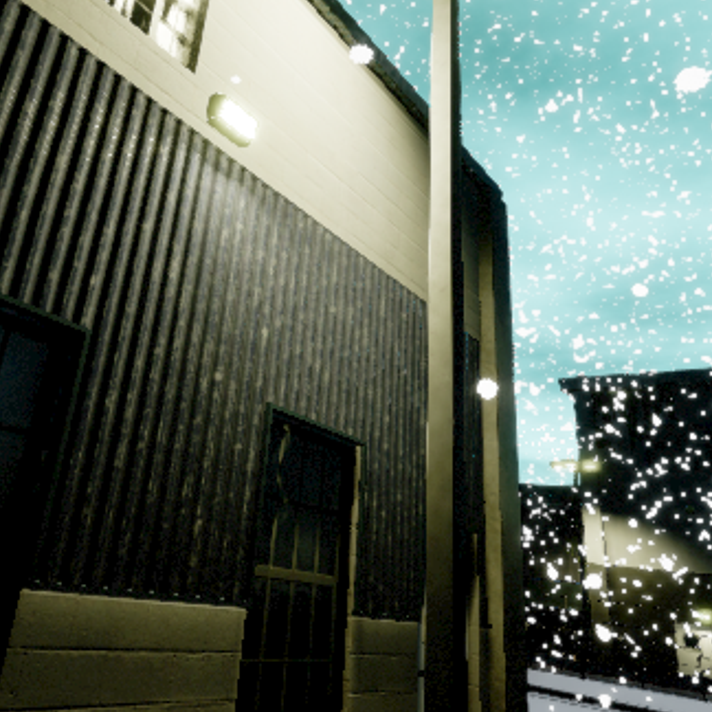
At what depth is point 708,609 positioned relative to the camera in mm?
42390

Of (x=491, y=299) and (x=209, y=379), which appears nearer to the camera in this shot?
(x=209, y=379)

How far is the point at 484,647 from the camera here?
9141 millimetres

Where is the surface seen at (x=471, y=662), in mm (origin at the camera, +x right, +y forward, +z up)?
(1207, 9017, -3372)

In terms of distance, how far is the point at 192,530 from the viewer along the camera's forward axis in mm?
5179

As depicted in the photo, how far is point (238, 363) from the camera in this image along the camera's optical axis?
576 cm

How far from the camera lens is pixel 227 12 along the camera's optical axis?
601 centimetres

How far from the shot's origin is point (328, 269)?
707cm

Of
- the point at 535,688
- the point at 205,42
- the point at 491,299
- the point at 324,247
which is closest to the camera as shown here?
the point at 205,42

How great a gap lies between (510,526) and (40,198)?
294 inches

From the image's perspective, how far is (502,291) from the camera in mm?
10699

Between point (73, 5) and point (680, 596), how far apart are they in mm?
45399

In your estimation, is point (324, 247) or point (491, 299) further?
point (491, 299)

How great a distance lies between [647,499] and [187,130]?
4434 centimetres

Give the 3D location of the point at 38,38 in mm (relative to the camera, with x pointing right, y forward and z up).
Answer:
(-2139, 4214, 2136)

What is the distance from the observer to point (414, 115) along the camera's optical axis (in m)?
9.25

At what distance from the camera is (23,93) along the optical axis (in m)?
4.10

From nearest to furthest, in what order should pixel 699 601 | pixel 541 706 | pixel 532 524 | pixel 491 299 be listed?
pixel 491 299, pixel 541 706, pixel 699 601, pixel 532 524

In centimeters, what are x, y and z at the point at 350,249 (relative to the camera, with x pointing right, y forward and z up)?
(-9, 749, 117)

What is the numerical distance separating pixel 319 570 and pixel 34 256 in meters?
3.95

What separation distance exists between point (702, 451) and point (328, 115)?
42.3 metres

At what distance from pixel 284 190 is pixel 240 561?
10.7 ft

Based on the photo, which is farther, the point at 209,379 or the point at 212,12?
the point at 212,12
